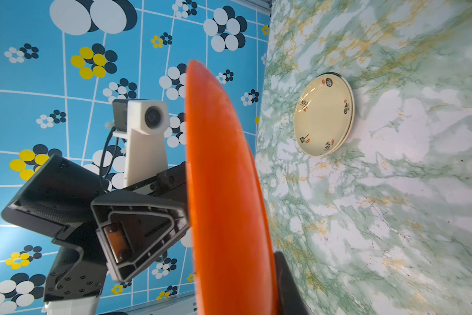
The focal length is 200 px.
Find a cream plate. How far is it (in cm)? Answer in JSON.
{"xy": [323, 112], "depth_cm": 40.0}
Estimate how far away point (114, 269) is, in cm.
15.3
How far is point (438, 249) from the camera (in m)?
0.236
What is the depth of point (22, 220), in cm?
19.7
